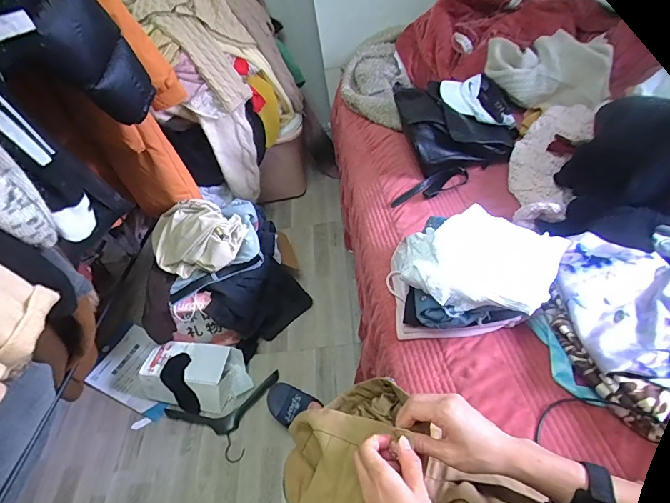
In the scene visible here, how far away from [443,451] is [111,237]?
3.769ft

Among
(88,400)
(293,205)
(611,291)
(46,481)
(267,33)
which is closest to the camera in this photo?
(611,291)

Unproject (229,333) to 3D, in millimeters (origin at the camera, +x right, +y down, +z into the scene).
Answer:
(-343, 266, 1346)

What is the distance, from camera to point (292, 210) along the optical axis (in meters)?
1.820

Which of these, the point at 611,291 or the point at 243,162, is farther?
the point at 243,162

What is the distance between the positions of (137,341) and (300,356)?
0.571 meters

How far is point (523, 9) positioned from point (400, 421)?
1332 mm

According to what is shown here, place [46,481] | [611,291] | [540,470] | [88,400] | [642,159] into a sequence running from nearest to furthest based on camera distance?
[540,470]
[611,291]
[642,159]
[46,481]
[88,400]

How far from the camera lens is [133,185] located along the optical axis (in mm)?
1298

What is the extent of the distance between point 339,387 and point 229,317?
0.391m

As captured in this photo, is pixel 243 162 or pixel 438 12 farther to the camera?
pixel 243 162

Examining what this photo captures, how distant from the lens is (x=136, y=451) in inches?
46.76

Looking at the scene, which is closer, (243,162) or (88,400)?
(88,400)

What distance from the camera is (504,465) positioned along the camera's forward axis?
0.420 m

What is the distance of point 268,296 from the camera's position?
1.388m

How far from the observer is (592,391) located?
2.221 feet

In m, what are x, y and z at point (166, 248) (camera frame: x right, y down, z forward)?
(-0.517, -0.008, 1.266)

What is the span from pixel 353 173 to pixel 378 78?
1.289 ft

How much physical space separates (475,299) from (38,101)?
1182 mm

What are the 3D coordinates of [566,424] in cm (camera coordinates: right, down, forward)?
(37.2, 27.8, 66.4)

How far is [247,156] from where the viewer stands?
152.8cm

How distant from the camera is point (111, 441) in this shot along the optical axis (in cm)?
121.1

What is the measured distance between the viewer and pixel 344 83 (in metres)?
1.456
